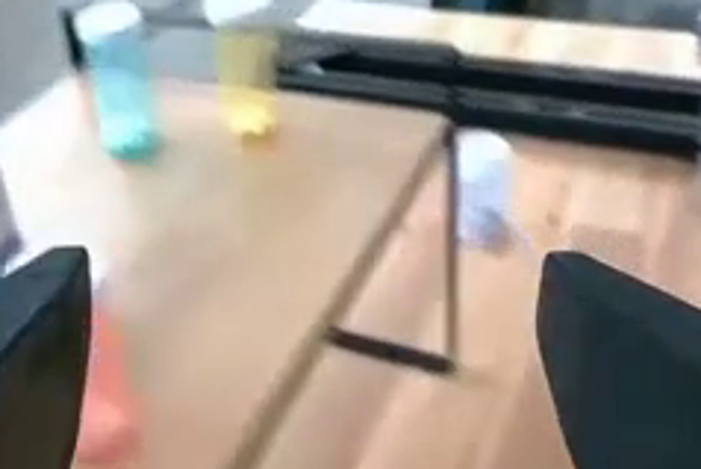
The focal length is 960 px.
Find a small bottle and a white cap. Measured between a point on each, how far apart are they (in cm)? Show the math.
Small bottle: pixel (107, 25), depth ≈ 39.3 cm
White cap: pixel (237, 1), depth ≈ 39.4 cm
Difference in the image plane ≈ 5.4 cm
Depth difference = 39.4 − 39.3 = 0.1 cm
Straight-line distance = √(difference in the image plane² + depth difference²) = √(5.4² + 0.1²) = 5.4 cm
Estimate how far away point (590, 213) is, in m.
0.578
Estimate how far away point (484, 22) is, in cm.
81.9
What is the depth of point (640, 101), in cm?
65.7
